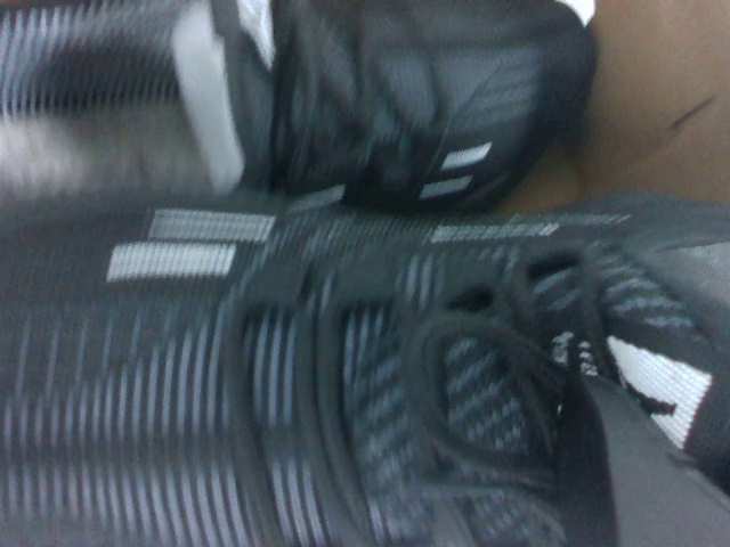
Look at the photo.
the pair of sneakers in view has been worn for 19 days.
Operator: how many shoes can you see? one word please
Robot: two
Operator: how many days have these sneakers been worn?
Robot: they've been worn for 19 days.
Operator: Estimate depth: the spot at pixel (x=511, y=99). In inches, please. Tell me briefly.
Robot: Around 11 in.
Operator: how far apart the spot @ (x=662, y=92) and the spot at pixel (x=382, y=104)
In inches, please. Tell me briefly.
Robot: Just about 5 in.
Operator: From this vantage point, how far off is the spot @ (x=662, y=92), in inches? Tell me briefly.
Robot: Approximately 11 in.
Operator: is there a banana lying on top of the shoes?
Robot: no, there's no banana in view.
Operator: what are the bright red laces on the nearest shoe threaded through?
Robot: the laces are dark, not red
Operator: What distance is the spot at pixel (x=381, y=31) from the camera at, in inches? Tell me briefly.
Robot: 10 in.
